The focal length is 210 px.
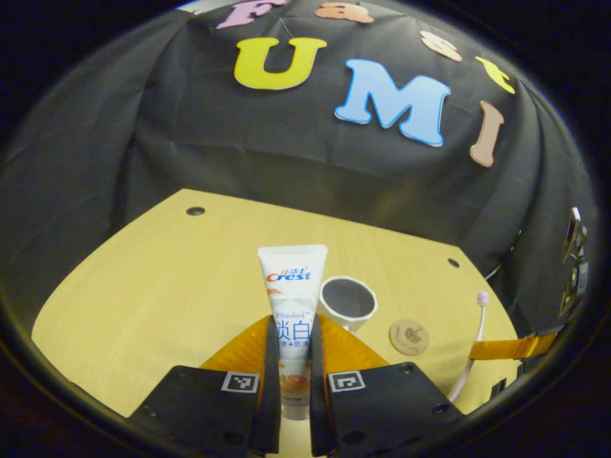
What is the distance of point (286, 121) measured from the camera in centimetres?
58.8

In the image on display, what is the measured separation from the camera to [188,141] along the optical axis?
2.062ft

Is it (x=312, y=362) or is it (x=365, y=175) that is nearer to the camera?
(x=312, y=362)

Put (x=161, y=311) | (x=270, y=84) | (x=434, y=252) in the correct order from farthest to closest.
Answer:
(x=434, y=252) > (x=270, y=84) > (x=161, y=311)

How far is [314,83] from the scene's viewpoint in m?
0.499

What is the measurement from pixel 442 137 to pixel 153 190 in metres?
1.225

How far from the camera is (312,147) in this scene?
0.630 metres

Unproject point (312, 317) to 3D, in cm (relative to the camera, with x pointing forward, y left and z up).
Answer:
(10.8, -0.4, -5.8)

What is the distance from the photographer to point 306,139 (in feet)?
2.025

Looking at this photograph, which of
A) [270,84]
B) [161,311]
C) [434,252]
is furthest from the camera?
[434,252]

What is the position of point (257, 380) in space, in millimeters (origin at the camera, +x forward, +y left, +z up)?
(57, 18, -68)

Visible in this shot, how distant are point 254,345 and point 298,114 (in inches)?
27.35

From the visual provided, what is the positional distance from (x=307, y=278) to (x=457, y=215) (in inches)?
33.52

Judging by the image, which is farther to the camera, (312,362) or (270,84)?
(270,84)

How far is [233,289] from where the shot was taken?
1.167 feet

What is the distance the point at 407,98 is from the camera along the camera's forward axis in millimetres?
487

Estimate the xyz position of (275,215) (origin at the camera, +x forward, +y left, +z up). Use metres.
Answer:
(0.674, 0.098, 0.052)

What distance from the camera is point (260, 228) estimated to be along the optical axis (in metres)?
0.577

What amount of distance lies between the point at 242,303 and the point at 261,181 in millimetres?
513

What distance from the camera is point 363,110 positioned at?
21.27 inches

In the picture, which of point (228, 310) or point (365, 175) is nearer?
point (228, 310)

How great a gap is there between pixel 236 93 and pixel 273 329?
0.769 metres

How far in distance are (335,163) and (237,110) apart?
0.408 meters
